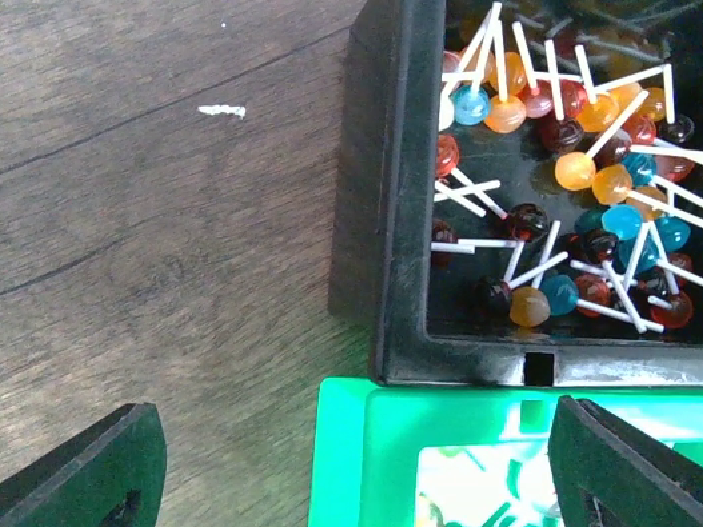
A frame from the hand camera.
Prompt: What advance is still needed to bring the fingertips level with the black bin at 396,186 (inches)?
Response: 1.0 inches

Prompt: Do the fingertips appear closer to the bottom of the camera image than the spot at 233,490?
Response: no

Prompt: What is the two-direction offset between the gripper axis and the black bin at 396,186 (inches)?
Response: right by 0.3 inches / up by 1.5 inches

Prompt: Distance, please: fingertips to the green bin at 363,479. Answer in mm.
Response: 10 millimetres

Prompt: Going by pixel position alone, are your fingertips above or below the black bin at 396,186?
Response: below

